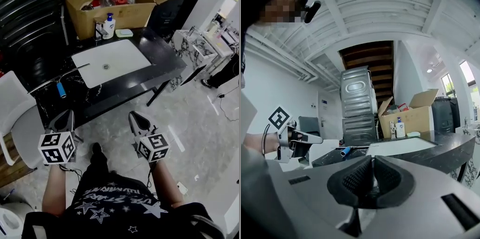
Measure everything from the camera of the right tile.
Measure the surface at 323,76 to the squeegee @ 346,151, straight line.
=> roughly 2.67 metres
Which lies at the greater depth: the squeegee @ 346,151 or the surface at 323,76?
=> the surface at 323,76
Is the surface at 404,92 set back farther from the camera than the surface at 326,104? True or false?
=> false
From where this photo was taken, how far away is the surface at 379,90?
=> roughly 2.36 metres
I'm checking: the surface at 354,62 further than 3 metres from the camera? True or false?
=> false
